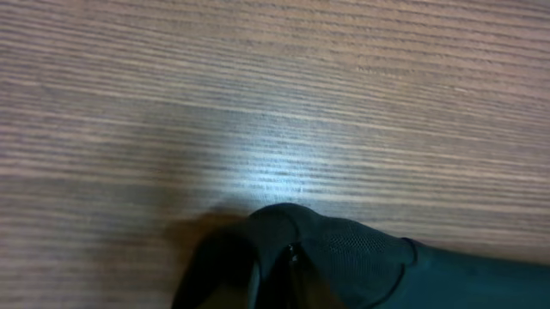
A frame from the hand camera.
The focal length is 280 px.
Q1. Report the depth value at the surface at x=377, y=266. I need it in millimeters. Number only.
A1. 155

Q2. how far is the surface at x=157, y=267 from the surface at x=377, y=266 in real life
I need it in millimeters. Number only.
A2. 115

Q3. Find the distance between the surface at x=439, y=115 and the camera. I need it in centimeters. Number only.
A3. 18.0

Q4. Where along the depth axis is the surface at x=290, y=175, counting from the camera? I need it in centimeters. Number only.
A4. 15.1

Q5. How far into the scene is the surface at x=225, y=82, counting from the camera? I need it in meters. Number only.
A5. 0.150

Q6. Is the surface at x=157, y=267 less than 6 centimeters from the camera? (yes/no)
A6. No.

